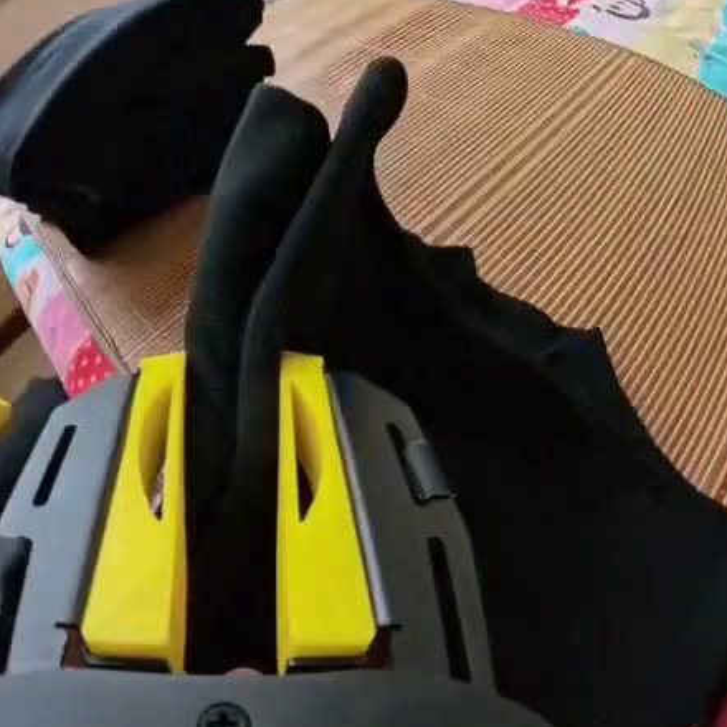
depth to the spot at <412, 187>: 567 mm
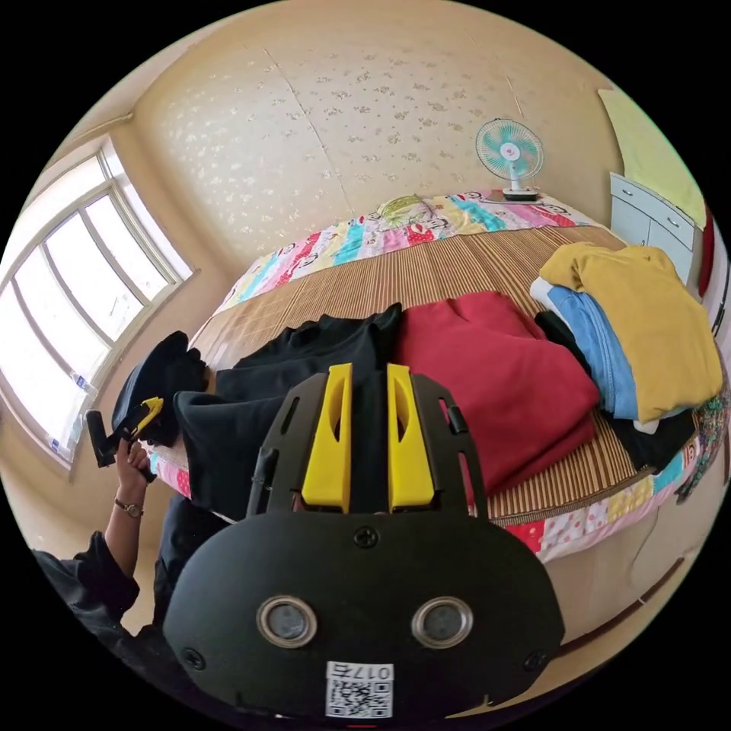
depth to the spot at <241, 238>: 1615 mm
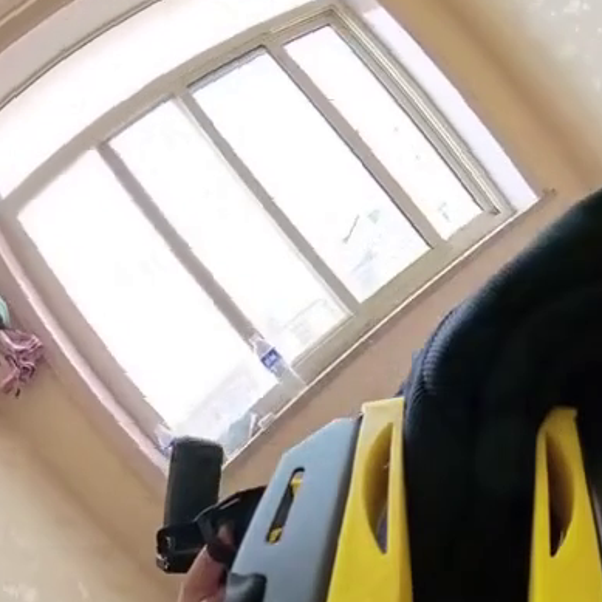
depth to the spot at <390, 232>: 2095 mm
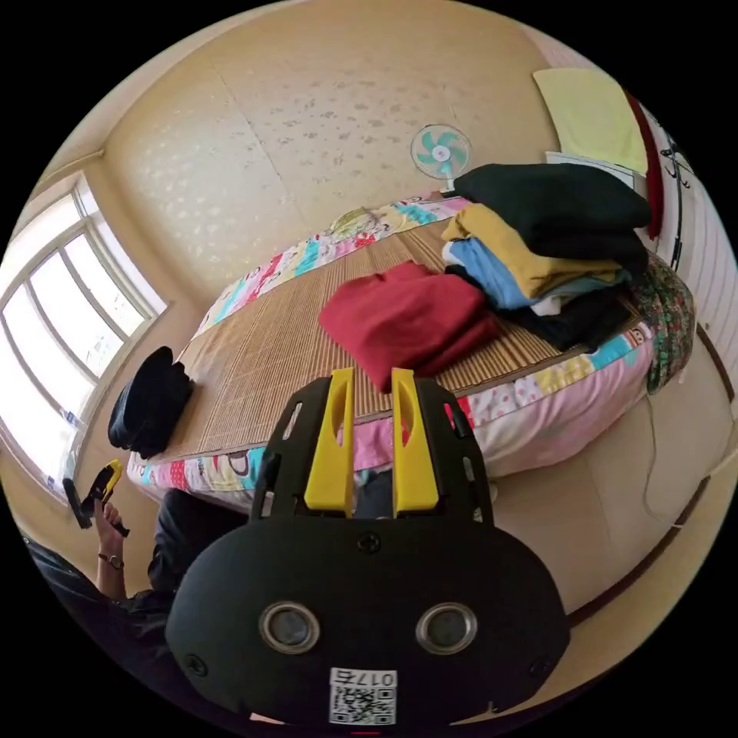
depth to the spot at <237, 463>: 427 mm
